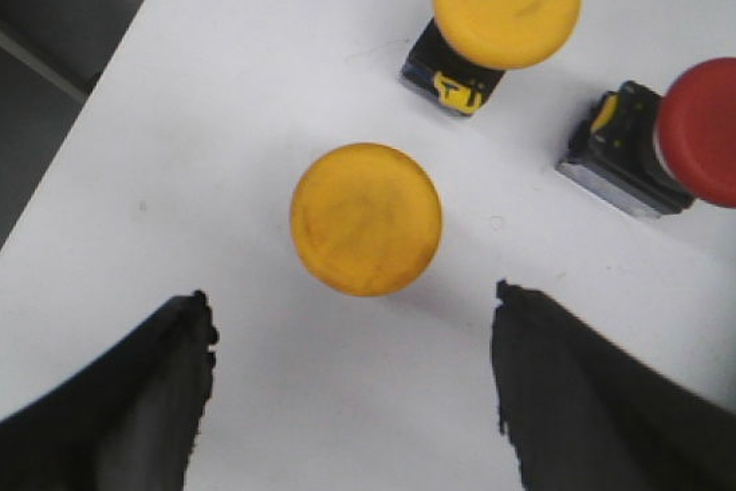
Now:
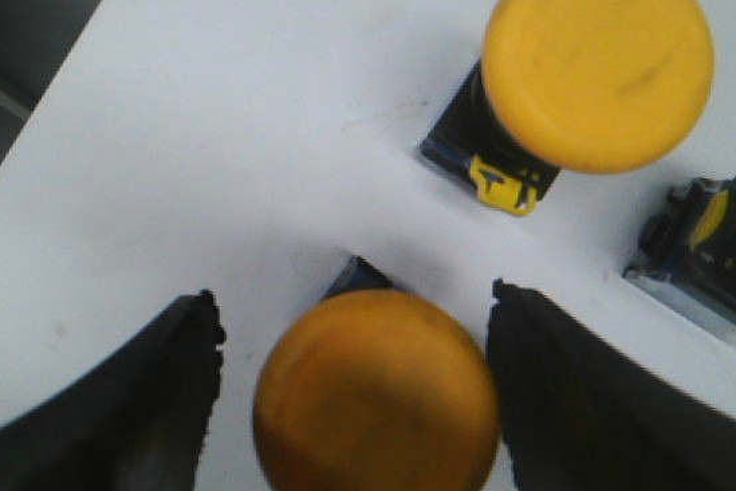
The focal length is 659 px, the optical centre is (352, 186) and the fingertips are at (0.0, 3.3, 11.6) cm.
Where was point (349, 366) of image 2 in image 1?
[348, 185]
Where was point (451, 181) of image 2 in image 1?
[425, 97]
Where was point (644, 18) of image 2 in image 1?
out of view
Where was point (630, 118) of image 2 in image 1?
[522, 30]
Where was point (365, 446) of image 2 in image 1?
[358, 231]
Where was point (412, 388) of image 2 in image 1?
[386, 197]
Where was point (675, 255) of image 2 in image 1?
[583, 143]
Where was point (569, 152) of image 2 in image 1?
[488, 54]
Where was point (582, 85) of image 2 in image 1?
[493, 10]
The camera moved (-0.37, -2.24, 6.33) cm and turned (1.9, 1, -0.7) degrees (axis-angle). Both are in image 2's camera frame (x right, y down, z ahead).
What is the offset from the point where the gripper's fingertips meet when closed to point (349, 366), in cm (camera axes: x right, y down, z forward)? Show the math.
In image 1: (348, 185)
Lens distortion: small
Corrected for the turn = (348, 185) rotated by (-1.9, -1, 0.7) degrees = (336, 207)
Shift in y = 207 - 366 = -159 px
Pixels from centre = 207 - 186 = 21 px
Depth = (focal length * move down - pixels from centre * move ahead) / shift = (659 * (-2.24) - 21 * 6.33) / (-159) = (-1476.16 - 132.93) / (-159) = -1609.09 / (-159) = 10.1 cm
Right of the camera = (x - centre x) * depth / focal length = (349 - 352) * 10.1 / 659 = 0.0 cm
Down from the camera = (y - centre y) * depth / focal length = (366 - 186) * 10.1 / 659 = 2.8 cm
From the fingertips = (right, down, depth) - fingertips = (0.0, 2.8, 10.1) - (0.0, 3.3, 11.6) = (0.0, -0.5, -1.5) cm
Between the fingers? maybe
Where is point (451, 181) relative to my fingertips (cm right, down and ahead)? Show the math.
In image 1: (425, 97)
Lens distortion: small
Corrected for the turn = (425, 97) rotated by (-1.9, -1, 0.7) degrees = (414, 120)
Shift in y = 120 - 181 = -61 px
Pixels from centre = 120 - 186 = -66 px
Depth = (focal length * move down - pixels from centre * move ahead) / shift = (659 * (-2.24) - (-66) * 6.33) / (-61) = (-1476.16 - (-417.78)) / (-61) = -1058.38 / (-61) = 17.4 cm
Right of the camera = (x - centre x) * depth / focal length = (451 - 352) * 17.4 / 659 = 2.6 cm
Down from the camera = (y - centre y) * depth / focal length = (181 - 186) * 17.4 / 659 = -0.1 cm
From the fingertips = (right, down, depth) - fingertips = (2.6, -0.1, 17.4) - (0.0, 3.3, 11.6) = (2.6, -3.4, 5.8) cm
Between the fingers? no
